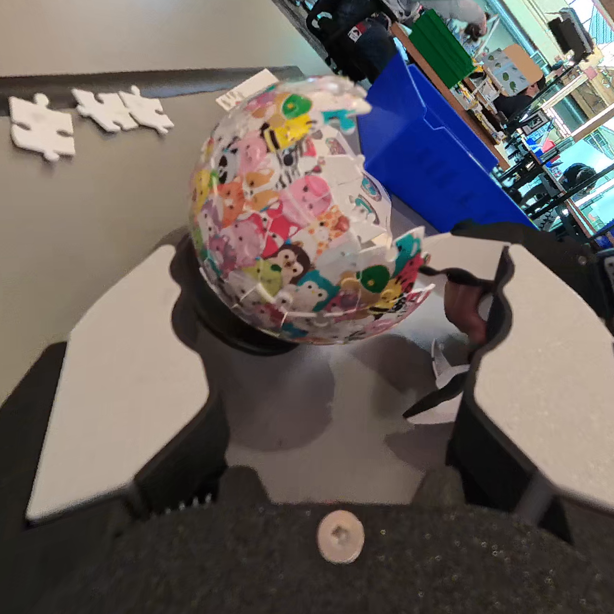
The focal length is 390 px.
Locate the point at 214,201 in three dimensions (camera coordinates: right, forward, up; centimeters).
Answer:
(-3.3, 14.5, 4.1)

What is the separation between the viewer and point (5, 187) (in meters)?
0.17

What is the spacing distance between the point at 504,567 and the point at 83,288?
17.6 cm

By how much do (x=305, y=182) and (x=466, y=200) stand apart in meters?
0.42

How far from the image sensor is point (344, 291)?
0.14 meters

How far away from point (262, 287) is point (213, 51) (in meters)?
0.33

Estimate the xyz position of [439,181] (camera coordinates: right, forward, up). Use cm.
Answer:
(17.0, 46.2, 16.3)

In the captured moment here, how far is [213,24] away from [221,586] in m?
0.48

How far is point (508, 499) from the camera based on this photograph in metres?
0.07

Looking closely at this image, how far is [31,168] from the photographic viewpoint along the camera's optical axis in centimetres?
18.4

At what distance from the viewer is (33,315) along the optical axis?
15.7cm

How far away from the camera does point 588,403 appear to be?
6.7cm

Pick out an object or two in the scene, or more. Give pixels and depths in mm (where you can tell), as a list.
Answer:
- partly built puzzle ball (279,205): 132 mm
- black ring stand (234,330)
- blue bin (424,155): 435 mm

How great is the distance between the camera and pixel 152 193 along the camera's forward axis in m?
0.22

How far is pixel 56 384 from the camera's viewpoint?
0.08m
